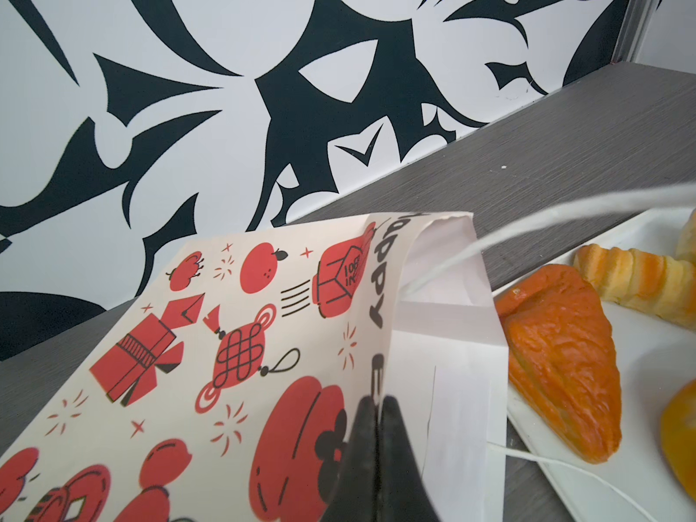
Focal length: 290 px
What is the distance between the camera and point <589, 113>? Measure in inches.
Roughly 17.0 inches
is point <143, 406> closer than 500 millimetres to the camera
Yes
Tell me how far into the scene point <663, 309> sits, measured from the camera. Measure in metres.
Roughly 0.219 metres
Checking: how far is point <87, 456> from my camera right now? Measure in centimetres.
Roughly 19.4 centimetres
